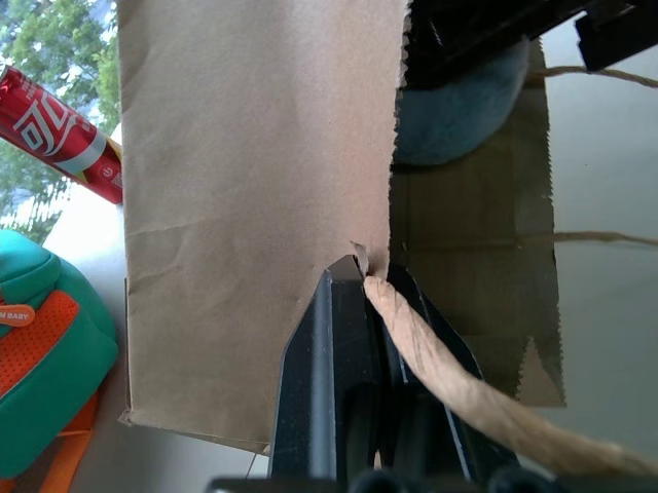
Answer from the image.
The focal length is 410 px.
<question>Work out how much farther point x=82, y=204 lies from the camera than point x=457, y=148 does.
[1] 236 mm
[2] 338 mm</question>
<answer>[2] 338 mm</answer>
<question>Please tell me the depth of the pale grey rounded plush toy at pixel x=452, y=113 as seen from the camera.
[1] 119 mm
[2] 60 mm</question>
<answer>[1] 119 mm</answer>
<question>How much distance separates the camera from point x=150, y=311?
[1] 1256 mm
[2] 266 mm
[3] 122 mm
[4] 578 mm</question>
<answer>[3] 122 mm</answer>
<question>distance from camera to point x=152, y=404?
[1] 118 mm
[2] 58 mm</question>
<answer>[1] 118 mm</answer>
<question>What's the depth to point x=145, y=275?
[1] 125 mm
[2] 238 mm
[3] 65 mm</question>
<answer>[1] 125 mm</answer>
<question>How far is point x=174, y=175 from me, looking through this camera?
[1] 128 mm
[2] 216 mm</question>
<answer>[1] 128 mm</answer>
<question>How far does the camera sit from point x=136, y=55?
[1] 132 mm
[2] 241 mm
[3] 72 mm
[4] 439 mm</question>
<answer>[1] 132 mm</answer>
